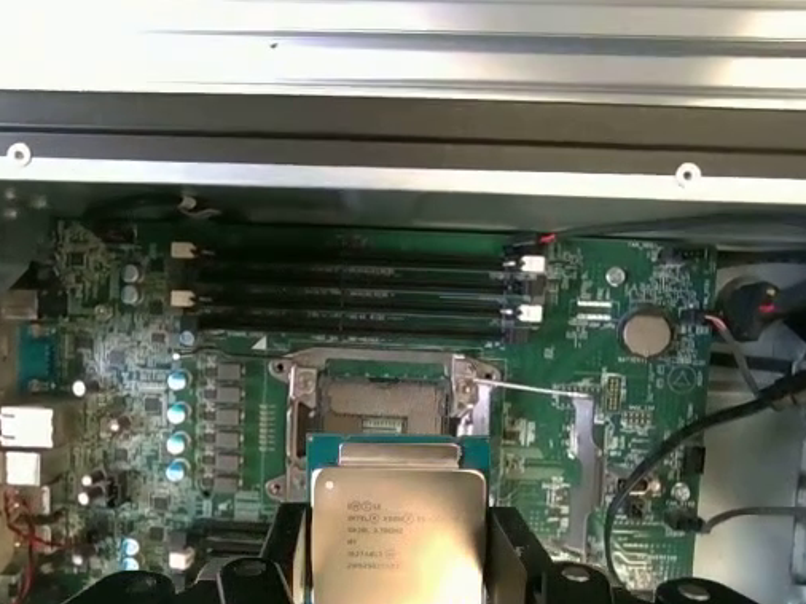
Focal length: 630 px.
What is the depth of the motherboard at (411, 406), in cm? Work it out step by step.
Actual size ~ 30.6 cm
Edge pixels: (17, 401), (703, 410)
Size in pixels = sqrt((703 - 17)**2 + (410 - 401)**2) = 686 px
Depth = focal length * actual size / size in pixels = 630 * 30.6 / 686 = 28.1 cm
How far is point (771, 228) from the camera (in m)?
0.236
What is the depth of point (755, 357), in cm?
29.3
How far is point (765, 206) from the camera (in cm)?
13.3
